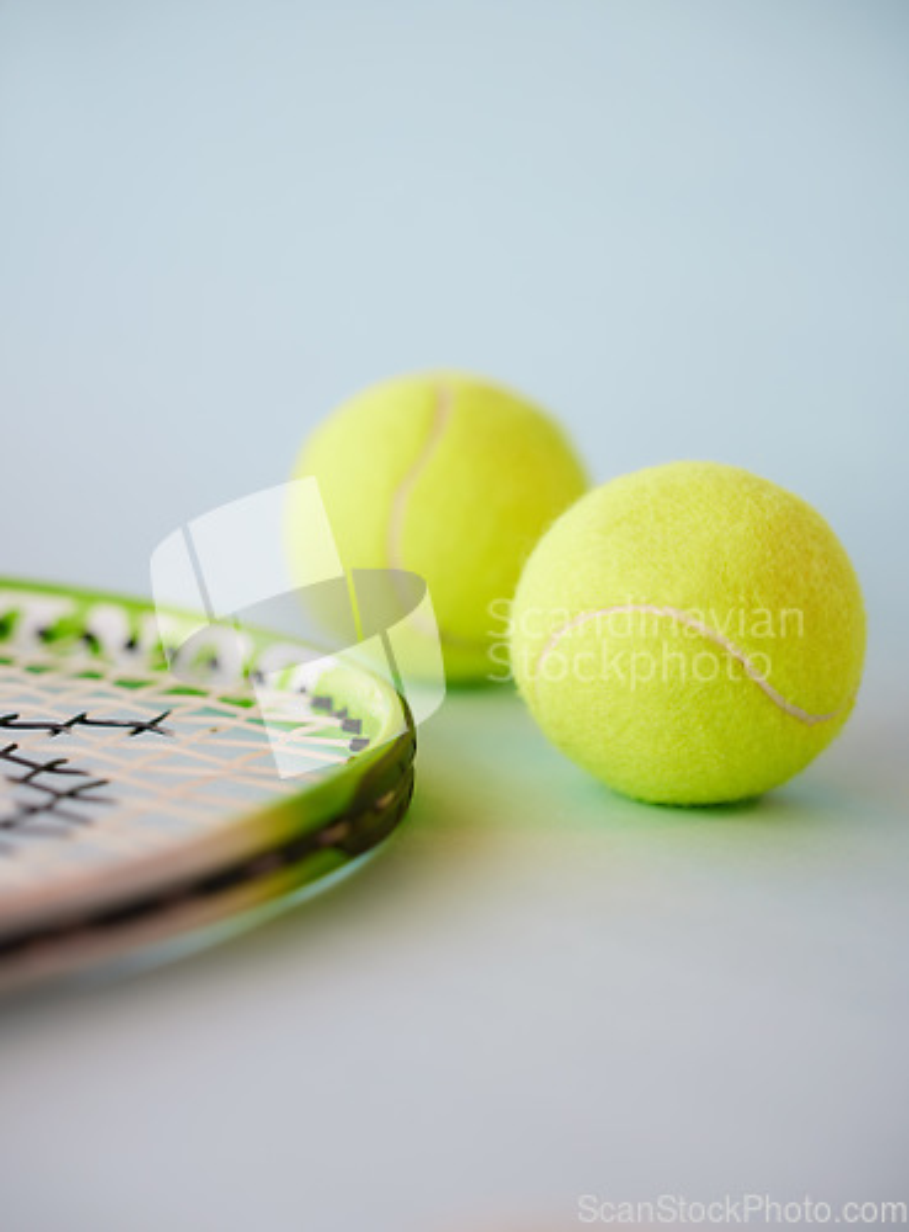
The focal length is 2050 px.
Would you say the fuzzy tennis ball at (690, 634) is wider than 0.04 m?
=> yes
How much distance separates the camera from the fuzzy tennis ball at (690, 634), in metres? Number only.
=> 0.386
